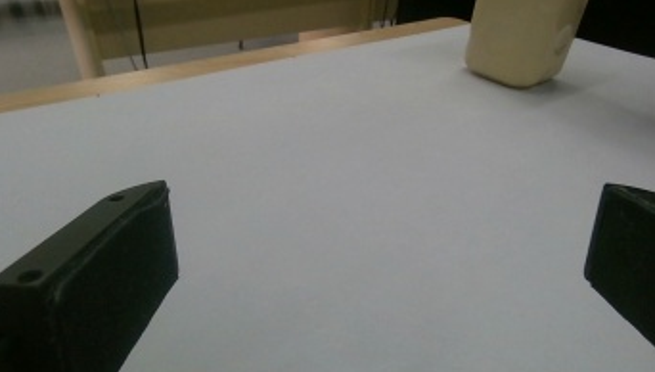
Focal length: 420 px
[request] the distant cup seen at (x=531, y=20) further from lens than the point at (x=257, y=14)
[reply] no
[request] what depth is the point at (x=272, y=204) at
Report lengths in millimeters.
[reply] 249
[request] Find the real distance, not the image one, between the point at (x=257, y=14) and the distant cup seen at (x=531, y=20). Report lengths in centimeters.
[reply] 146.9
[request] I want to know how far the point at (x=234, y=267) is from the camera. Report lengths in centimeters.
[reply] 20.7
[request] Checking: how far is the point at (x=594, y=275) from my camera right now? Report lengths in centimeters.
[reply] 9.2
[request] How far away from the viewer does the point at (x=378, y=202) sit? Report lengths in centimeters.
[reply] 25.5
